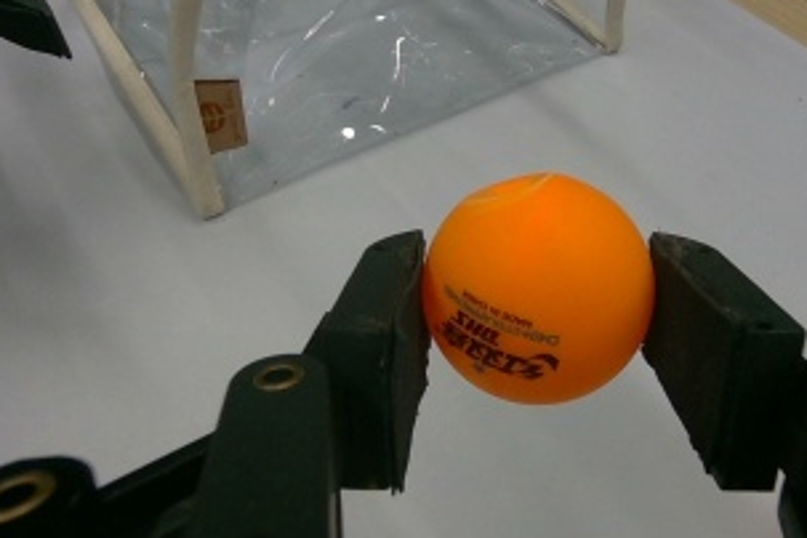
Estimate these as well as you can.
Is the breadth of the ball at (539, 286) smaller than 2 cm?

no

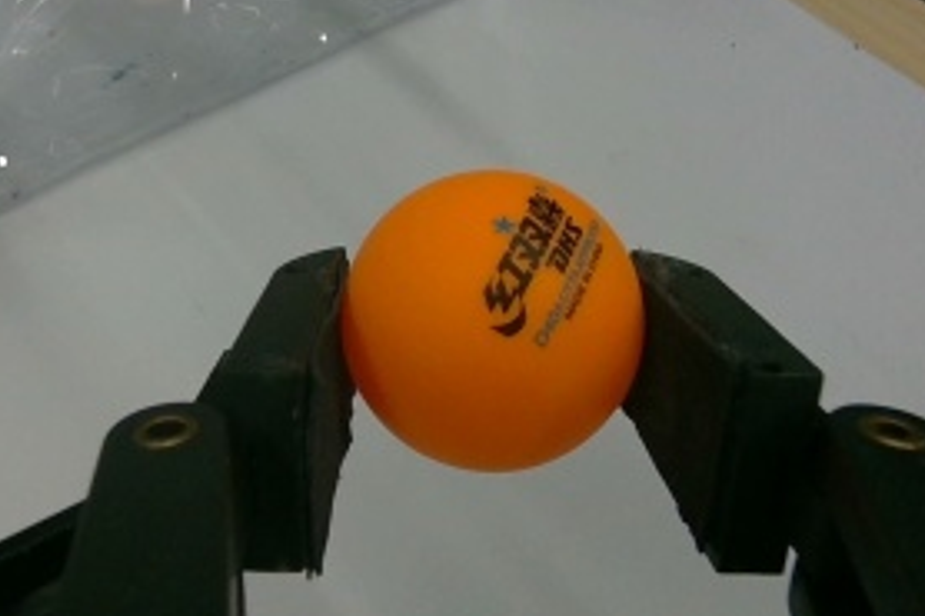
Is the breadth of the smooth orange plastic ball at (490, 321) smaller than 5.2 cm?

yes

